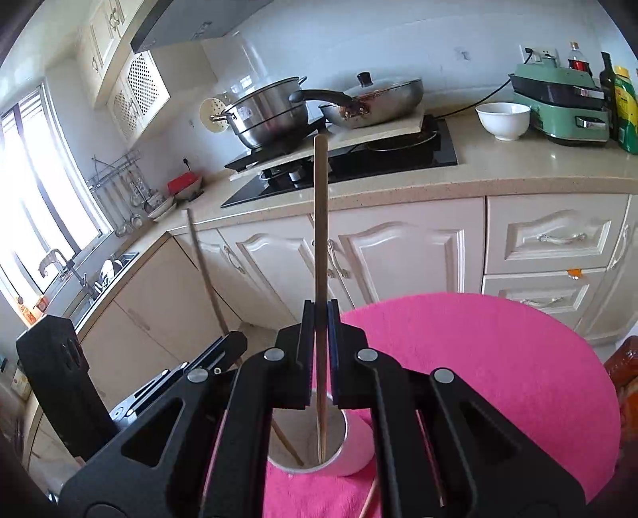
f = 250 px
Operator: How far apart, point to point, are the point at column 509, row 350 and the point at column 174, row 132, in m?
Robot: approximately 1.891 m
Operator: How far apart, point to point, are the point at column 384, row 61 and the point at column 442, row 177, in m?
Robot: approximately 0.623 m
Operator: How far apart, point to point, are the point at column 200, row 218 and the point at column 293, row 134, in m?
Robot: approximately 0.465 m
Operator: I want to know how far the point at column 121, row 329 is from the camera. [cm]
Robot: approximately 74.0 cm
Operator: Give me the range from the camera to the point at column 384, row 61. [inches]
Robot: approximately 27.4 in
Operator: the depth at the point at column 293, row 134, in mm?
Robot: approximately 718 mm
